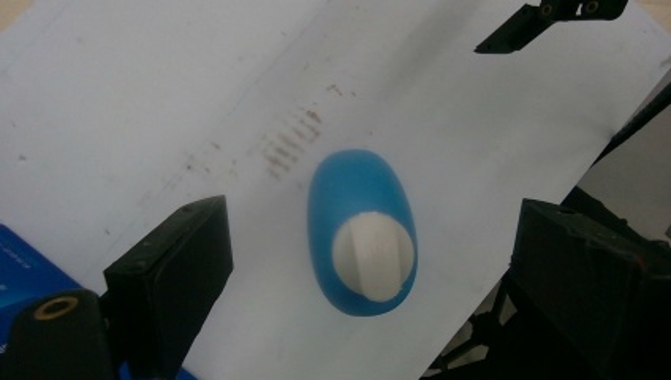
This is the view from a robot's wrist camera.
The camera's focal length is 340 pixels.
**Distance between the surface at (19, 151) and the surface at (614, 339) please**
0.423m.

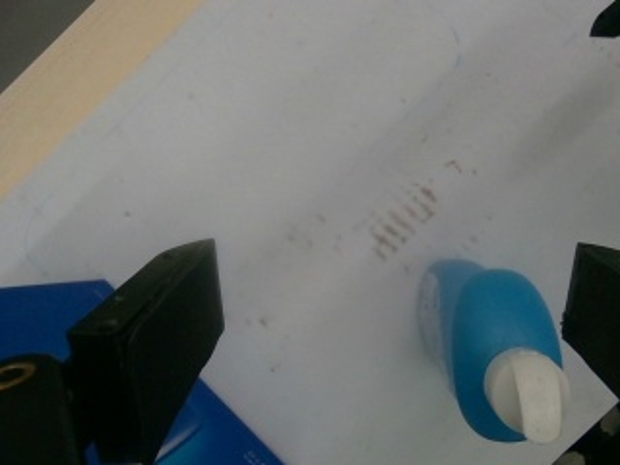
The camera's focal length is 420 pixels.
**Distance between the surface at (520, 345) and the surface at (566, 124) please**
0.250m.

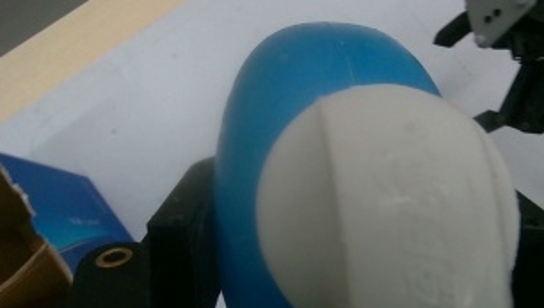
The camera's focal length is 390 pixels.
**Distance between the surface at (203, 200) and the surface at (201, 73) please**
0.430m.

